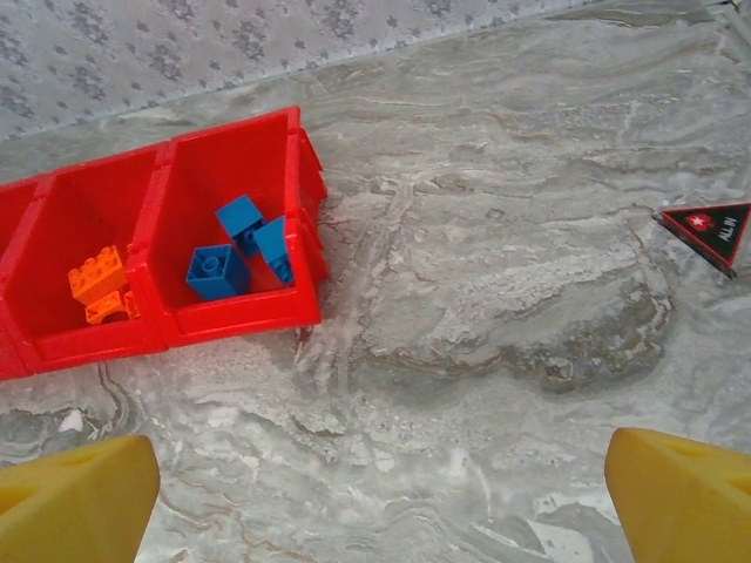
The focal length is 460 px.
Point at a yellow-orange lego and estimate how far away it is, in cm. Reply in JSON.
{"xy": [100, 276], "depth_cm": 38.7}
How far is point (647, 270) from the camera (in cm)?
31.5
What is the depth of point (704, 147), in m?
0.358
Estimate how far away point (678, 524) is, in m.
0.073
